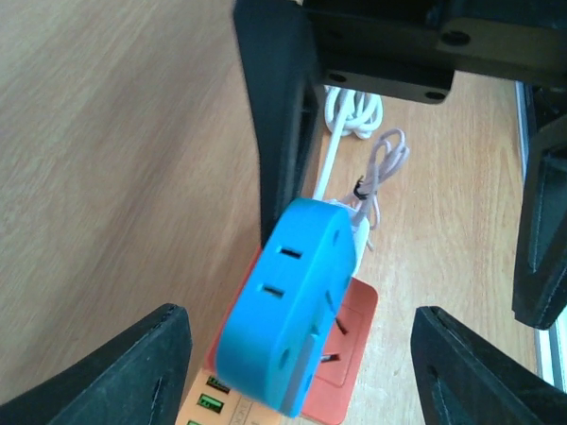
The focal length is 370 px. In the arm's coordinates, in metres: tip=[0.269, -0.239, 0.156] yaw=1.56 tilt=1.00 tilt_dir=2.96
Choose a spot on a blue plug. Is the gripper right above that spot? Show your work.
Blue plug: pixel (282, 316)
Going straight down, the gripper lands at: (298, 328)
Offset right in the image ≈ -0.005 m
Offset up in the image ≈ 0.003 m
Image right, in the arm's axes = (cos(yaw), sin(yaw)) = (cos(1.56), sin(1.56)) = (0.011, 1.000)
Image up, in the arm's axes = (-sin(yaw), cos(yaw)) = (-1.000, 0.011)
Move = offset right * image right + offset up * image up = -0.005 * (0.011, 1.000) + 0.003 * (-1.000, 0.011) = (-0.003, -0.005) m
Target = tip + move = (0.269, -0.239) + (-0.003, -0.005) = (0.266, -0.244) m
Length of the move = sqrt((-0.003)^2 + (-0.005)^2) = 0.006 m
Lined up (within 0.02 m)? 0.006 < 0.02, so yes
